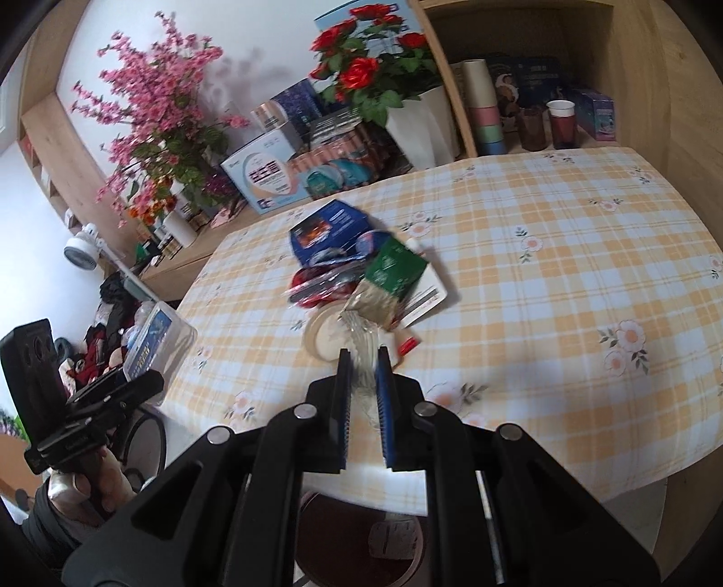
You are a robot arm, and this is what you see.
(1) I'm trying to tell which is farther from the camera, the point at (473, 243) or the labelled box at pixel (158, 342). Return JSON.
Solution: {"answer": "point at (473, 243)"}
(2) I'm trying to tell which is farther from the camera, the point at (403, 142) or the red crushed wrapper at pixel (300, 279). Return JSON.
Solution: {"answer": "point at (403, 142)"}
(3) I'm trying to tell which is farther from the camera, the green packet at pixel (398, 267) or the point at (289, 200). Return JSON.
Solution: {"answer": "point at (289, 200)"}
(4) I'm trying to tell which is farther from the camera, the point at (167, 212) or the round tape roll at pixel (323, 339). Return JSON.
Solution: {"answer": "point at (167, 212)"}
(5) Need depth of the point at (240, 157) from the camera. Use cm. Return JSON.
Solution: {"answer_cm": 73.7}
